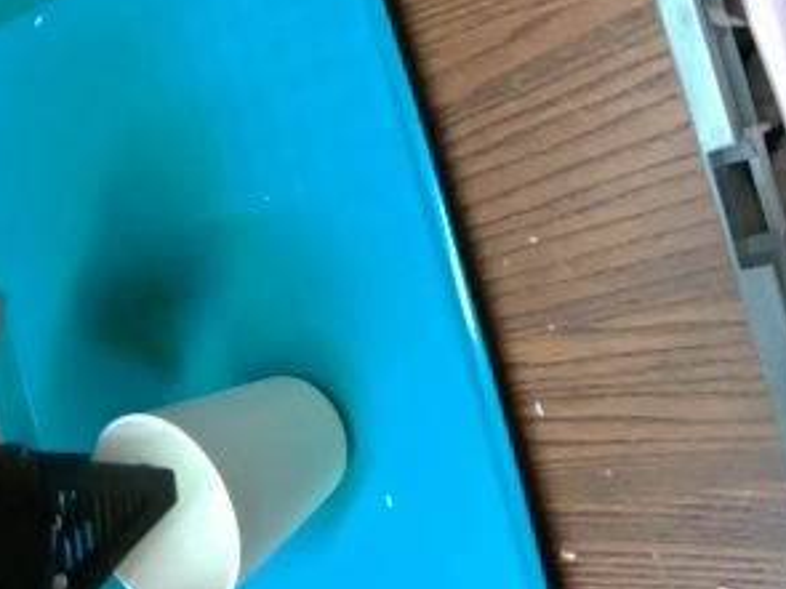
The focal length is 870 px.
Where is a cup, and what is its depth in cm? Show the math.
Location: (251, 443)
Endpoints: (203, 398), (249, 573)
Apparent span = sqrt((249 - 203)^2 + (573 - 398)^2) = 181 px
Actual span ≈ 6.6 cm
Depth = focal length * actual span / apparent span = 870 * 6.6 / 181 = 31.7 cm
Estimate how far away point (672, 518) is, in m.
0.32
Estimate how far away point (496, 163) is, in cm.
34.0
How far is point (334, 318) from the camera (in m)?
0.38
